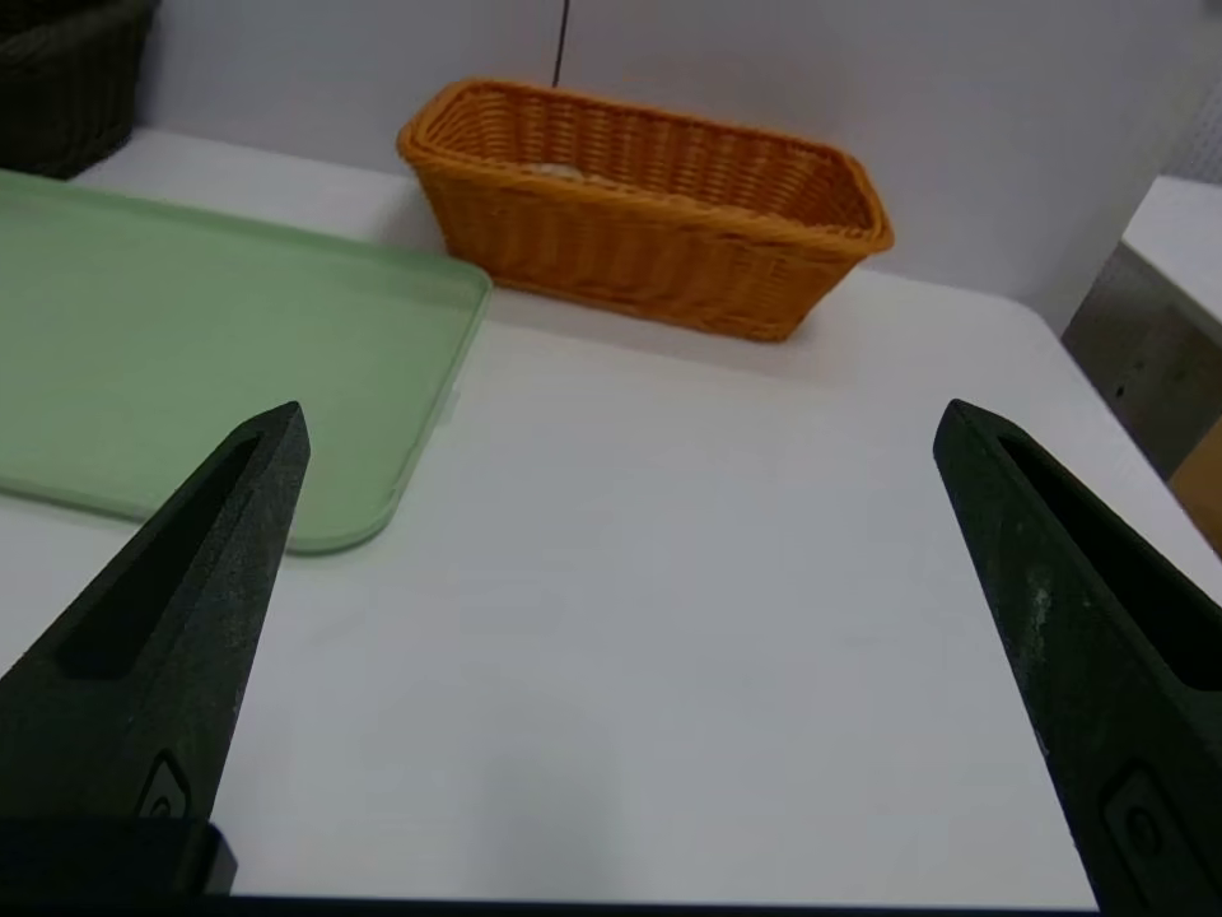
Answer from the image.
longest side of the orange basket - 26.8 centimeters.
the tray @ column 45, row 331–the orange basket @ column 642, row 241 distance - 32.2 centimeters.
